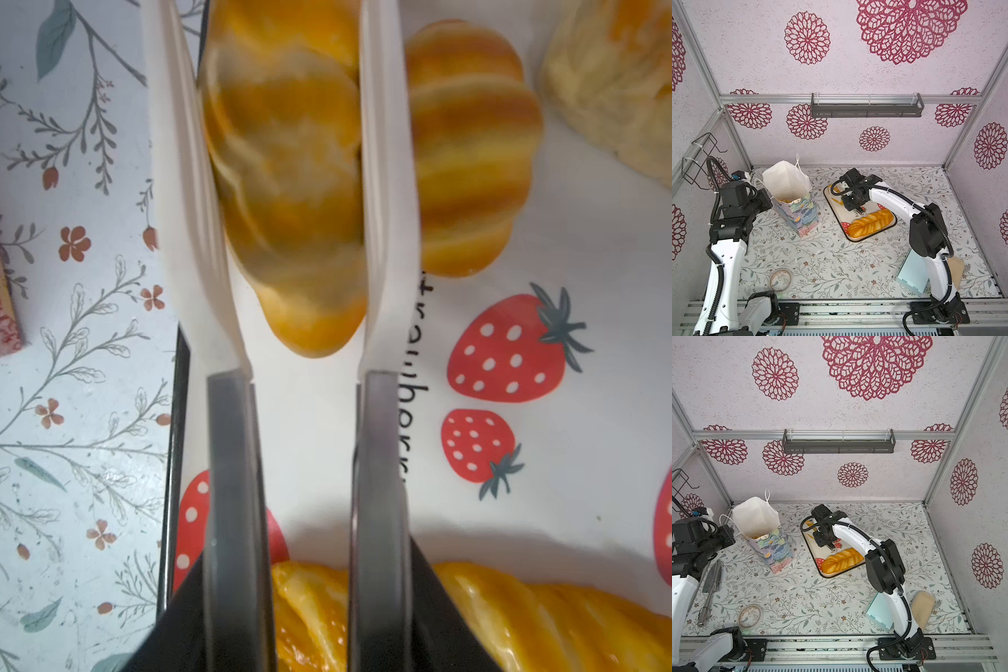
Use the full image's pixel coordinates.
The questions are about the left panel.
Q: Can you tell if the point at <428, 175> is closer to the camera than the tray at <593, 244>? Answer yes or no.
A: yes
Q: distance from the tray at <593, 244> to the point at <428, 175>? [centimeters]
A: 9.7 centimeters
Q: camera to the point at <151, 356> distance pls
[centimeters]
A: 17.8 centimeters
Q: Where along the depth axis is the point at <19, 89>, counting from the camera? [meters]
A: 0.166 meters
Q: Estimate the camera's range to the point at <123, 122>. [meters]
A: 0.169 meters
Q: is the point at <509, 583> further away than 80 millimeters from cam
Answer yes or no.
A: yes
